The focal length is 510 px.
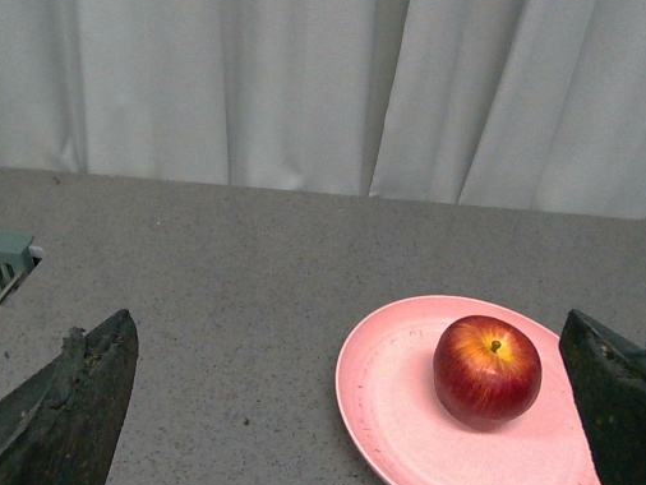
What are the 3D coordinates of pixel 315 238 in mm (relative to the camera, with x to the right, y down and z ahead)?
(-9, -6, 642)

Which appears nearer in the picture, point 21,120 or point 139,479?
point 139,479

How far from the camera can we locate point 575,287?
1.954ft

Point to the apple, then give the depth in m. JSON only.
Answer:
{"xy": [488, 369], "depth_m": 0.380}

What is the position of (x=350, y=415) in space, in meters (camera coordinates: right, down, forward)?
(0.021, 0.133, 0.397)

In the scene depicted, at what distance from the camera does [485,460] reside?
1.278ft

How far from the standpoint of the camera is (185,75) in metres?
0.65

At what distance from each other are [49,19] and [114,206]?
0.25m

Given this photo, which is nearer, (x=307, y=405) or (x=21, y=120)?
(x=307, y=405)

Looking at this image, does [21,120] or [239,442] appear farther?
[21,120]

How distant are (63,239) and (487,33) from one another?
0.56m

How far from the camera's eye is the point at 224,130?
691 mm

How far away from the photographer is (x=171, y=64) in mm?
639

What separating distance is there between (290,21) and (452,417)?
472 mm

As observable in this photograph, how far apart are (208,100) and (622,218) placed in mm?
601

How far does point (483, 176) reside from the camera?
0.70 m

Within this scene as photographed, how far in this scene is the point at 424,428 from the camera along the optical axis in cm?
40.8

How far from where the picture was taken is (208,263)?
579 millimetres
